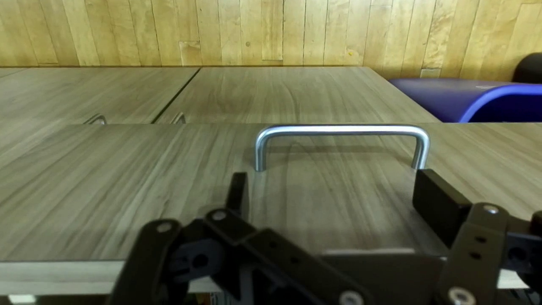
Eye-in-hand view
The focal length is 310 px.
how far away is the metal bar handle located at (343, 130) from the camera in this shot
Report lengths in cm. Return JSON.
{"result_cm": 19.3}
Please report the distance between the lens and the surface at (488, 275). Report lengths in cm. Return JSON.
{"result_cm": 7.8}
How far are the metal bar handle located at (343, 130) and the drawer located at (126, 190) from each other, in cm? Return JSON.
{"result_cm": 13.6}
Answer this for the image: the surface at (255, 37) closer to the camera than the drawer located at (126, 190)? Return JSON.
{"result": false}
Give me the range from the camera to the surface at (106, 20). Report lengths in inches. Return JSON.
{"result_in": 32.3}
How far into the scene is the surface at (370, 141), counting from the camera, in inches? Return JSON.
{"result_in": 9.6}
